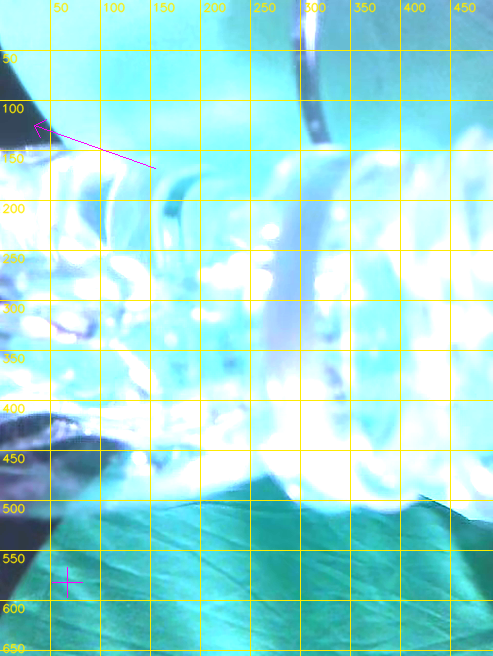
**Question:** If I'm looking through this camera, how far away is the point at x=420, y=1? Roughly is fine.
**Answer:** Roughly 171 millimeters.

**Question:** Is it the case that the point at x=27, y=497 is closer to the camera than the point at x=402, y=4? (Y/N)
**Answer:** Y.

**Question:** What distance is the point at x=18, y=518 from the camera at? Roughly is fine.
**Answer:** Roughly 71 millimeters.

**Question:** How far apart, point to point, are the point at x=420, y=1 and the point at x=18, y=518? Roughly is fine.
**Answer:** Roughly 191 millimeters.

